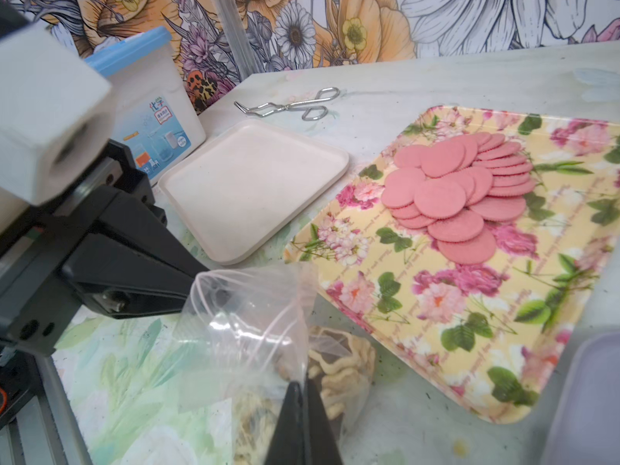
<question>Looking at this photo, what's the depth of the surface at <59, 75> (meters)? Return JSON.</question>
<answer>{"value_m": 0.067}</answer>
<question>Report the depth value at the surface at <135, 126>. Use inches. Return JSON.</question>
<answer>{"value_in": 17.2}</answer>
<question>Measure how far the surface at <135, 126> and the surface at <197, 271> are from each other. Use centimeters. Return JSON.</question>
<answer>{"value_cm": 42.6}</answer>
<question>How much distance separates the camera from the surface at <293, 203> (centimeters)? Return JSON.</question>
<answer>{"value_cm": 33.7}</answer>
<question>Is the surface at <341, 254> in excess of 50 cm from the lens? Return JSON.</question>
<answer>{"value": false}</answer>
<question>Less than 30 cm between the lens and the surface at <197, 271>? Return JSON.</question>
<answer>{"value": true}</answer>
